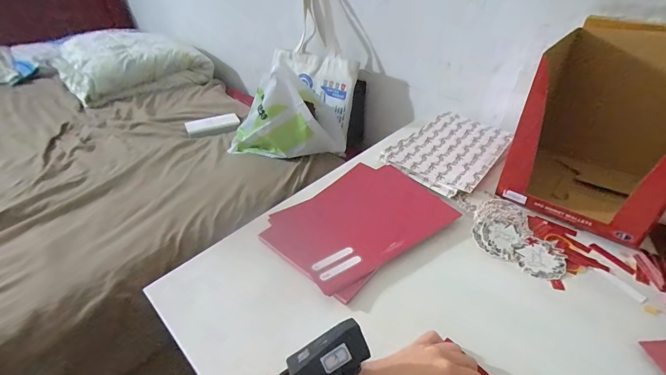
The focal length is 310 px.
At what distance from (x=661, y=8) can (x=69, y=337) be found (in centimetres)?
110.5

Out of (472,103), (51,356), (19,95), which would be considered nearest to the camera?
(51,356)

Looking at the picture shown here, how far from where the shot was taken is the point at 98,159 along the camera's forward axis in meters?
0.898

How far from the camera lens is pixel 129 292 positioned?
1.882ft

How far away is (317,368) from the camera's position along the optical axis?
261 millimetres

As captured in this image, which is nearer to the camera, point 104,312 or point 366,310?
point 366,310

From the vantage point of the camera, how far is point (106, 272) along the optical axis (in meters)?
0.580

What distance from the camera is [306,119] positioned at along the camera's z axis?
78.3 cm

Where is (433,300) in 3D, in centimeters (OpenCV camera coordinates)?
(13.2, 14.8, 41.1)

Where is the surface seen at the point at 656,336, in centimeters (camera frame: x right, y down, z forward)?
(36.4, 16.8, 35.3)

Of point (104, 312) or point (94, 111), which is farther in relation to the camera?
point (94, 111)

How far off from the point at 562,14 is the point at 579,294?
20.18 inches

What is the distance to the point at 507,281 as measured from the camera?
0.429 metres

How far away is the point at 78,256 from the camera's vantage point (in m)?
0.610

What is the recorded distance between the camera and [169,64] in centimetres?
126.9

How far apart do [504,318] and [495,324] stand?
16 mm

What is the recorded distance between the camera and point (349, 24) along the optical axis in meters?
0.903

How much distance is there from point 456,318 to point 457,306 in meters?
0.016

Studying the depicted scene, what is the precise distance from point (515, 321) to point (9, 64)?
1.999 m

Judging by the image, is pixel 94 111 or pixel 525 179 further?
pixel 94 111

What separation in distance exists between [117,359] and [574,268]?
757 millimetres

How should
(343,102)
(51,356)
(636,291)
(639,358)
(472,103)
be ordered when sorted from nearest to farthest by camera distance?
(639,358) → (636,291) → (51,356) → (472,103) → (343,102)

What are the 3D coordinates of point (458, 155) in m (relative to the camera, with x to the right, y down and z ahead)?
(0.253, -0.065, 0.633)
